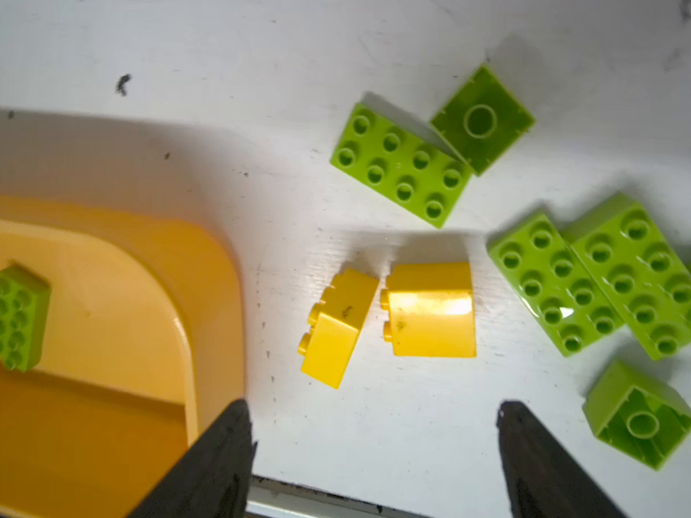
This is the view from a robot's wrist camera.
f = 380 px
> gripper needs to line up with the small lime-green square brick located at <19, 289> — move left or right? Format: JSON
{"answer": "left"}
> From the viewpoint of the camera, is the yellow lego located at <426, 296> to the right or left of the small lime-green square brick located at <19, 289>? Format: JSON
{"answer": "right"}
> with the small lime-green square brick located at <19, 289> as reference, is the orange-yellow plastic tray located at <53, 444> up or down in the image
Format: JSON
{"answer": "down"}
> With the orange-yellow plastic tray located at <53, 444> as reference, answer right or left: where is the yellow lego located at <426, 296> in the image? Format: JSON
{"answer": "right"}
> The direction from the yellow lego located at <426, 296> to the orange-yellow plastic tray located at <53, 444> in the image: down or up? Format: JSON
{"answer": "down"}
